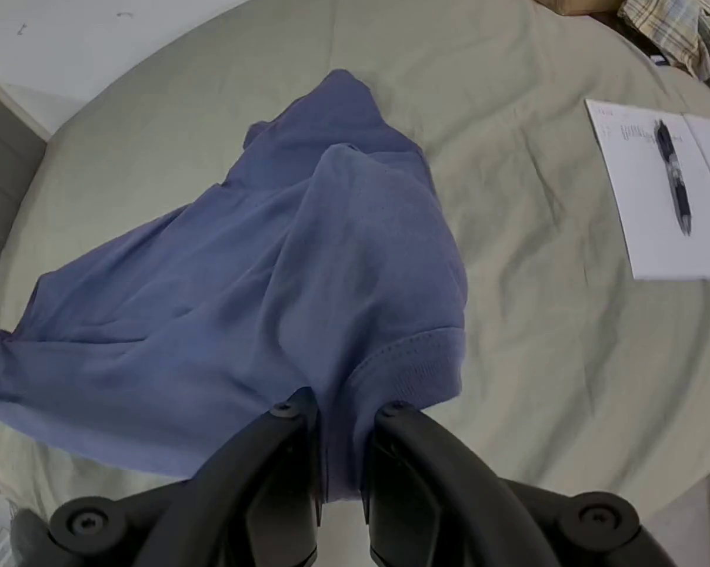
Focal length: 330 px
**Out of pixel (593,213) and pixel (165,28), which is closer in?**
Pixel (593,213)

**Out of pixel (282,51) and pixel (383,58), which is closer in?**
Pixel (383,58)

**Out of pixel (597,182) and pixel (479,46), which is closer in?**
Pixel (597,182)

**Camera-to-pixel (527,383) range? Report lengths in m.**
0.216 metres

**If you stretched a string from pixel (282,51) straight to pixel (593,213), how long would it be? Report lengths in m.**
0.525 metres

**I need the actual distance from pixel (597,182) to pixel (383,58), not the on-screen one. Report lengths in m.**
0.317 metres

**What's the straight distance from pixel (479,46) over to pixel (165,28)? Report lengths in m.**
0.924 metres

